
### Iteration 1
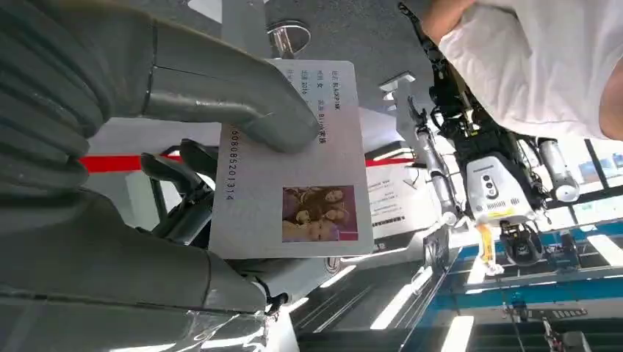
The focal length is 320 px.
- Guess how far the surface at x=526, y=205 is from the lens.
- 1.66 metres
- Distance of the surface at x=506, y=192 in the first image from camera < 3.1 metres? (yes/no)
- Yes

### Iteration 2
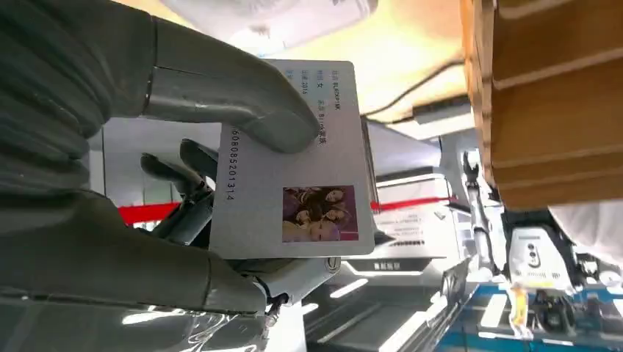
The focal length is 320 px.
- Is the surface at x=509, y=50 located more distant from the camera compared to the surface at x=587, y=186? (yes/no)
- No
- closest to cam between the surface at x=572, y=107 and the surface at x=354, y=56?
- The surface at x=572, y=107
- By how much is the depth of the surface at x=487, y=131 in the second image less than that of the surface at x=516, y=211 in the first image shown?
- 1.51 metres
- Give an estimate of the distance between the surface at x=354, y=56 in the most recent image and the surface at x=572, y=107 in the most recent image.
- 0.16 metres
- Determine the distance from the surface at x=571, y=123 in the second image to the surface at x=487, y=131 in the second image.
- 0.05 metres
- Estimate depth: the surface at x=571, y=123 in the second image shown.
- 0.18 metres
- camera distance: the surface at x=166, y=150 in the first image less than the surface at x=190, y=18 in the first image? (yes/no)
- No
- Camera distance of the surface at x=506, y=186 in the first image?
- 1.69 metres
